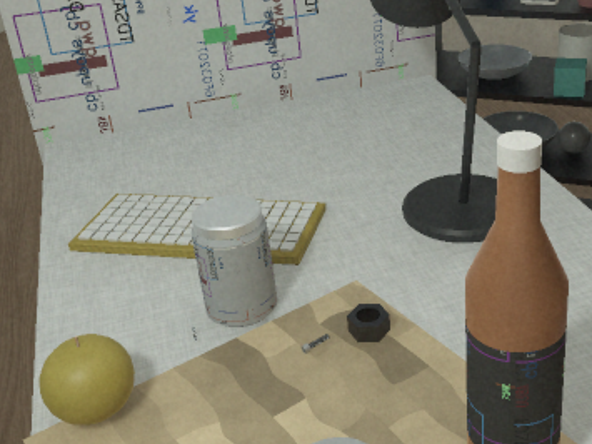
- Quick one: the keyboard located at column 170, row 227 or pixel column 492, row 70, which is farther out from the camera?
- Pixel column 492, row 70.
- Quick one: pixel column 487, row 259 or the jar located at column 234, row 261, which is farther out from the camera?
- The jar located at column 234, row 261.
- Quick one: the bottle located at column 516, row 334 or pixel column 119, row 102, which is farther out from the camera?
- Pixel column 119, row 102.
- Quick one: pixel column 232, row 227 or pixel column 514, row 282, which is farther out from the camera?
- Pixel column 232, row 227.
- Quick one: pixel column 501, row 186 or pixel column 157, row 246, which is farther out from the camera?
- Pixel column 157, row 246.
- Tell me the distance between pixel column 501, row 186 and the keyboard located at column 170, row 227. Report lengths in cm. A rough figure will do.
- Approximately 60 centimeters.
